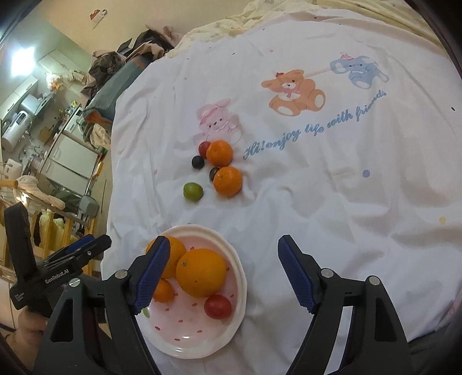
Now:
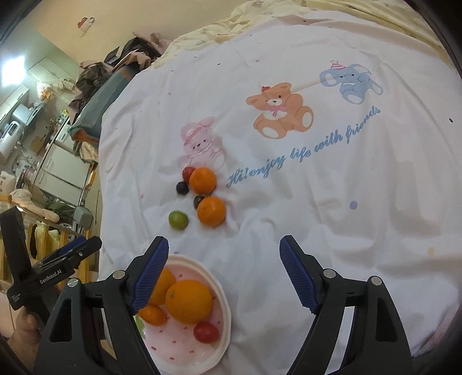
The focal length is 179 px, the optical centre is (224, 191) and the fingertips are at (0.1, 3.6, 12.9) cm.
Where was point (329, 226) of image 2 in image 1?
[344, 194]
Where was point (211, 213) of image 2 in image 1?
[228, 181]
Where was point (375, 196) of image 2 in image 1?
[385, 166]
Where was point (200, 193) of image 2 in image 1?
[216, 165]
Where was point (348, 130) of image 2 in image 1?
[358, 110]
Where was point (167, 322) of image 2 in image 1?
[174, 299]
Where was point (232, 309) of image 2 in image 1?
[248, 279]
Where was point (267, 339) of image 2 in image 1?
[285, 312]
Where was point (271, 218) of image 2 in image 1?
[288, 186]
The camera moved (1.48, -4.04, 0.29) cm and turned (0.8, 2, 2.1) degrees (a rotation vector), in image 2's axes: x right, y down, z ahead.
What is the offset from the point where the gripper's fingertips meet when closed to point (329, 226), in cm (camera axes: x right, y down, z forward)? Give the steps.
In image 1: (344, 194)
Lens distortion: too large to triangulate
Depth ≈ 18.0 cm
Right of the camera ≈ 12.2 cm
Down from the camera ≈ 4.0 cm
From the fingertips = (right, down, depth) - fingertips = (12.2, 4.0, 18.0) - (0.1, 3.6, 12.9) = (12.1, 0.4, 5.1) cm
Between the fingers? no
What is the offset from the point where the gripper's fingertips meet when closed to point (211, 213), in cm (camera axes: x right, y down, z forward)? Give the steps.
In image 1: (228, 181)
Lens distortion: small
Corrected for the turn = (228, 181) rotated by (-0.8, -2, -2.1) degrees = (221, 183)
Shift in y = 183 - 213 = -30 px
Pixels from centre = 183 - 191 = -8 px
Depth = (focal length × move down - pixels from centre × move ahead) / shift = (179 × (-4.04) - (-8) × 0.29) / (-30) = (-723.16 - (-2.32)) / (-30) = -720.84 / (-30) = 24.0 cm
Right of the camera = (x - centre x) × depth / focal length = (211 - 224) × 24.0 / 179 = -1.7 cm
Down from the camera = (y - centre y) × depth / focal length = (213 - 191) × 24.0 / 179 = 2.9 cm
From the fingertips = (right, down, depth) - fingertips = (-1.7, 2.9, 24.0) - (0.1, 3.6, 12.9) = (-1.8, -0.7, 11.1) cm
Between the fingers? no
